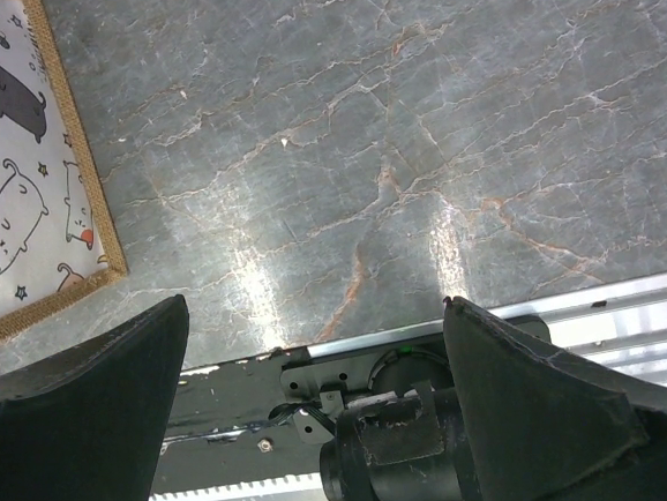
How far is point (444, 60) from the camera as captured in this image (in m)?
0.29

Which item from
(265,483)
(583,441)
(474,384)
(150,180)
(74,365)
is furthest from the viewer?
(265,483)

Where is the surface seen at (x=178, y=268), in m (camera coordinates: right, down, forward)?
(-0.121, 0.014, 0.348)

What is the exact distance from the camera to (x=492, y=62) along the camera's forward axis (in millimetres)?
288

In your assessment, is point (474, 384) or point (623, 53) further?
point (623, 53)

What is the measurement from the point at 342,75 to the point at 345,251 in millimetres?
120

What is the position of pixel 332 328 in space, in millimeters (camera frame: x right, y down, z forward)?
(-1, 60, 344)

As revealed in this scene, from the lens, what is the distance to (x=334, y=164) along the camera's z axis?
1.033ft

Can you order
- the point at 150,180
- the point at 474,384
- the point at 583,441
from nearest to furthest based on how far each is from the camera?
the point at 583,441 → the point at 474,384 → the point at 150,180

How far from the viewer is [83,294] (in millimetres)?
310

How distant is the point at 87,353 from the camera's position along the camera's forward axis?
9.5 centimetres

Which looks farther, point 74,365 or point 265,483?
point 265,483

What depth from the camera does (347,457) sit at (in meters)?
0.21

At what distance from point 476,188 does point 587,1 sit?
12.5 cm

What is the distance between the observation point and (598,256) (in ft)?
1.01

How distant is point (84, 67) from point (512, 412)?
0.35m

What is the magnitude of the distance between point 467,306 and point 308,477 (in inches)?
12.19

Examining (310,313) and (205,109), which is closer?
(205,109)

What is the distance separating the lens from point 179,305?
0.461ft

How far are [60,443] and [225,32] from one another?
290 millimetres

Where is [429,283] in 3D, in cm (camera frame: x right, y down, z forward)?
(6.9, 2.4, 32.7)

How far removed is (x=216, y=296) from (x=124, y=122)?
5.71 inches

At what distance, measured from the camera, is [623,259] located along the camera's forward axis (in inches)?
12.08
